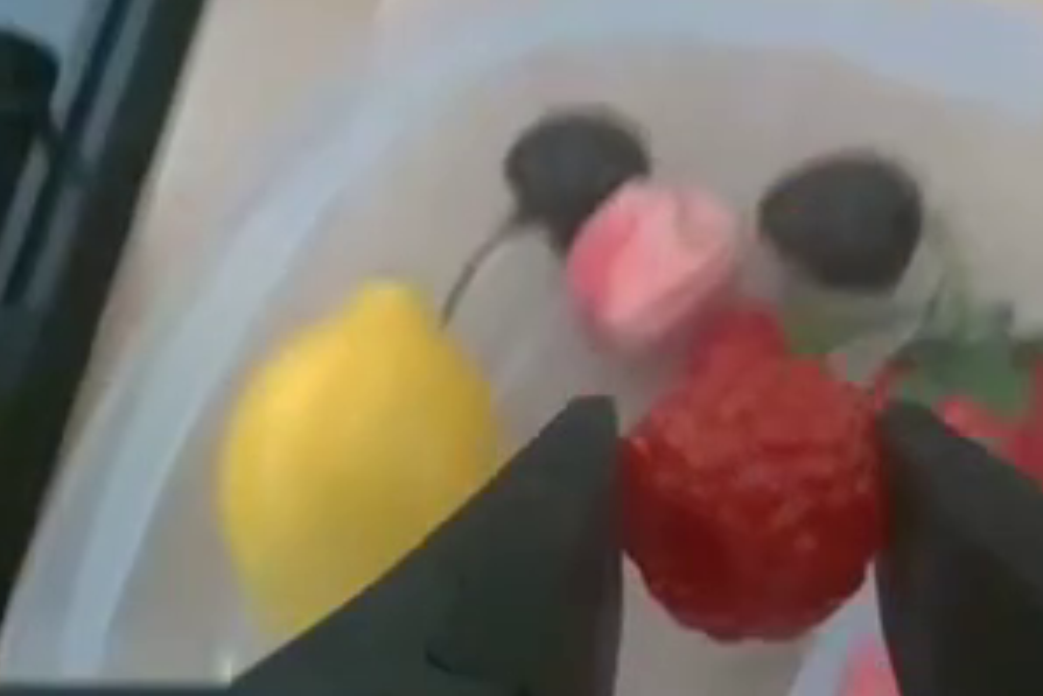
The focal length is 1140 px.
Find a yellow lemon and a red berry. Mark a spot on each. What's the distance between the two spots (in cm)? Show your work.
Yellow lemon: pixel (358, 435), depth ≈ 16.6 cm
Red berry: pixel (747, 470), depth ≈ 9.4 cm
Offset across the image ≈ 5.1 cm
Depth offset = 16.6 - 9.4 = 7.2 cm
Straight-line distance = sqrt(offset across the image^2 + depth offset^2) = sqrt(5.1^2 + 7.2^2) = 8.8 cm
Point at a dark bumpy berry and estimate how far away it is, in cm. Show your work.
Pixel: (841, 208)
Edge pixels: (761, 220), (922, 220)
Apparent size = 922 - 761 = 161 px
Actual size ≈ 2.6 cm
Distance from the camera = focal length * actual size / apparent size = 1140 * 2.6 / 161 = 18.4 cm
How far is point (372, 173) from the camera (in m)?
0.240
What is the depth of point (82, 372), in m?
0.241
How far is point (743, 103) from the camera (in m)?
0.223
